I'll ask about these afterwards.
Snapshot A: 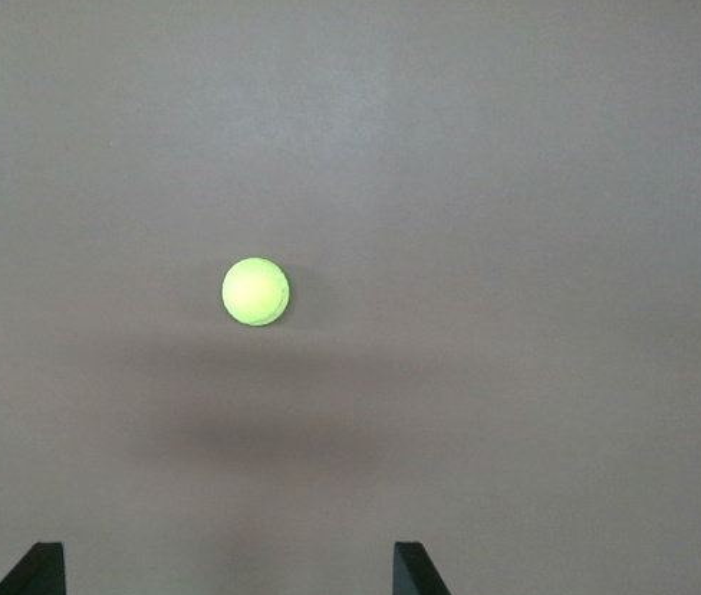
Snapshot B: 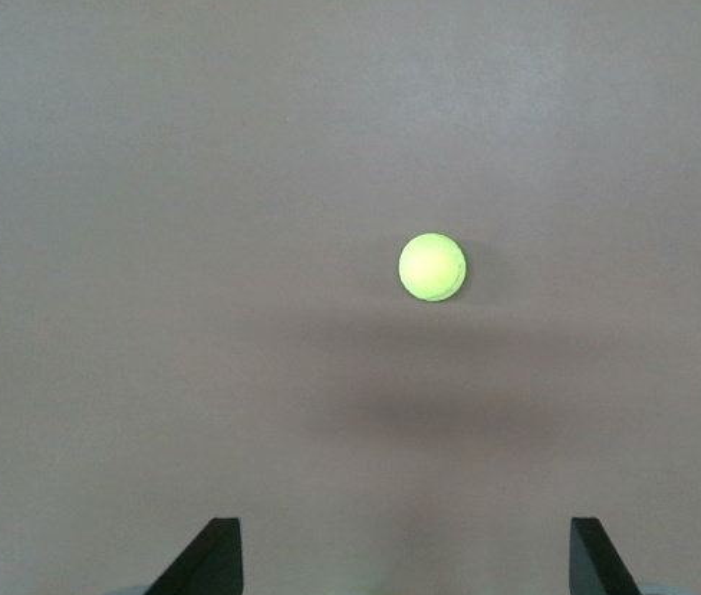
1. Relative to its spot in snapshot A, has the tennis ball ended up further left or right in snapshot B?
right
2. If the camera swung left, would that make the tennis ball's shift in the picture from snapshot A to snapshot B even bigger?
yes
